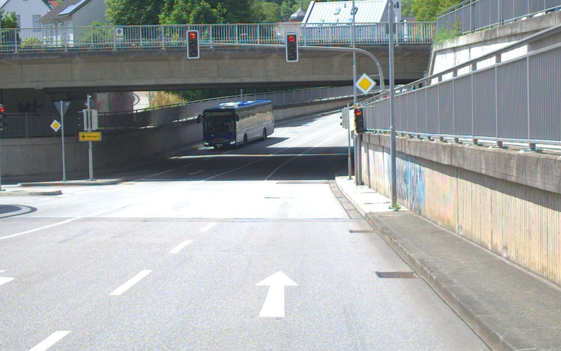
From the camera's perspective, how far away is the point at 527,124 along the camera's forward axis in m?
15.8

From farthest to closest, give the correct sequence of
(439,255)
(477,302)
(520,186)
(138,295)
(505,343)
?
(439,255)
(520,186)
(138,295)
(477,302)
(505,343)

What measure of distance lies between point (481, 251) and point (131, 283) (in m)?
5.14

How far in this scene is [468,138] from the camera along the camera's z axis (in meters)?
22.0

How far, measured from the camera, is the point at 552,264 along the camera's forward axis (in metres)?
13.9

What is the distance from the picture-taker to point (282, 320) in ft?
38.8

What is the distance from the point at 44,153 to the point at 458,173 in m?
48.3

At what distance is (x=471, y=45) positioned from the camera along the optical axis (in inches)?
1970

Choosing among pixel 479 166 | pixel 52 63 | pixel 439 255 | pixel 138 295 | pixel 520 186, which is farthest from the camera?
pixel 52 63

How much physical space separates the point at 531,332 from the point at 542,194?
4.66m

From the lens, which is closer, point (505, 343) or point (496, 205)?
point (505, 343)

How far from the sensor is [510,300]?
12.2 meters

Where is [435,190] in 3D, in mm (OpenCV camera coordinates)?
(3287, 312, 27420)

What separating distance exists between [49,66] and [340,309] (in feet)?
182

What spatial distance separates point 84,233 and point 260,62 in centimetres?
4417

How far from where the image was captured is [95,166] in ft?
240

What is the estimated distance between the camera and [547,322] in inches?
414

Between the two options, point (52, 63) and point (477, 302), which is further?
point (52, 63)

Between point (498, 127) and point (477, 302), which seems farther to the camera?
point (498, 127)

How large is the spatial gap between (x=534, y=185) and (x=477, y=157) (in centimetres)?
488

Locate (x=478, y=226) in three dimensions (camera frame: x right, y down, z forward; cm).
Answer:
(309, 80, 2015)

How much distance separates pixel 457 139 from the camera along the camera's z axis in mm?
24469

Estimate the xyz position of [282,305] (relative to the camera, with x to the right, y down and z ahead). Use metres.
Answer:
(0.01, 1.30, 13.10)
